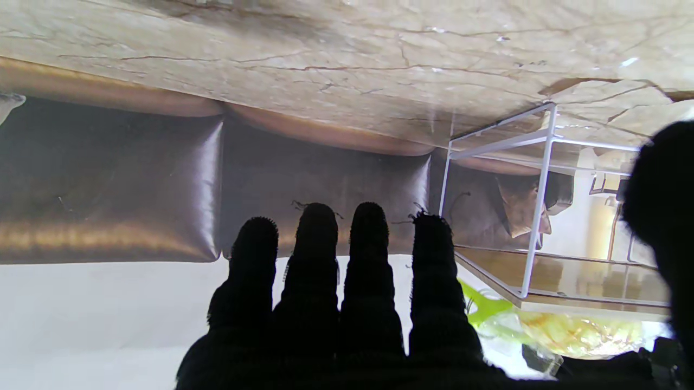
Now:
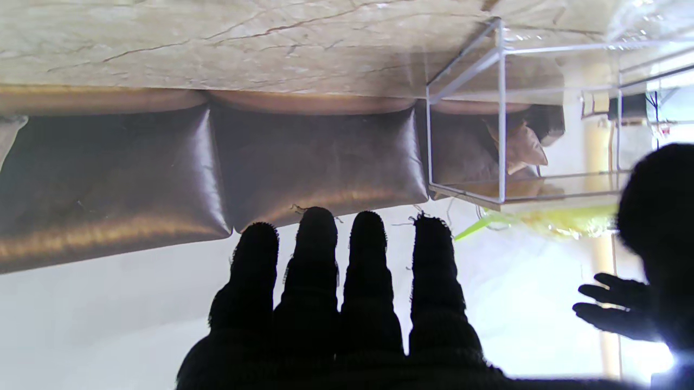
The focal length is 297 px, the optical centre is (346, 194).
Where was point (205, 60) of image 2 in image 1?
[231, 79]
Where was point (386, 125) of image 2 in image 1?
[400, 168]
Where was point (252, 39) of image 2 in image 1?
[287, 71]
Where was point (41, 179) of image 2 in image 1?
[24, 166]
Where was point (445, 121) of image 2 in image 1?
[460, 174]
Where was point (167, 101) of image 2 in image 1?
[181, 106]
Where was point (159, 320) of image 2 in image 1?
[119, 342]
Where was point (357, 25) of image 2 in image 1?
[402, 80]
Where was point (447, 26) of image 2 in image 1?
[495, 99]
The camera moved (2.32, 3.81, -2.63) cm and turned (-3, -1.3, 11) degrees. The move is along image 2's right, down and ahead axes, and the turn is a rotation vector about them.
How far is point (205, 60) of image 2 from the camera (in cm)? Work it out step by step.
In image 1: (231, 79)
Lens distortion: small
Without the rotation = (231, 79) rotated by (3, 1.3, -11) degrees = (215, 86)
Parallax in y = 86 − 60 = 26 px
Pixels from centre = 86 − 194 = -108 px
Depth = (focal length × move down − pixels from centre × move ahead) / parallax = (297 × 3.81 − (-108) × (-2.63)) / 26 = (1131.57 − 284.04) / 26 = 847.53 / 26 = 32.6 cm
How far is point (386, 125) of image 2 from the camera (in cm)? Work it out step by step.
In image 1: (400, 168)
Lens distortion: small
Without the rotation = (400, 168) rotated by (3, 1.3, -11) degrees = (400, 142)
Parallax in y = 142 − 125 = 17 px
Pixels from centre = 142 − 194 = -52 px
Depth = (focal length × move down − pixels from centre × move ahead) / parallax = (297 × 3.81 − (-52) × (-2.63)) / 17 = (1131.57 − 136.76) / 17 = 994.81 / 17 = 58.5 cm
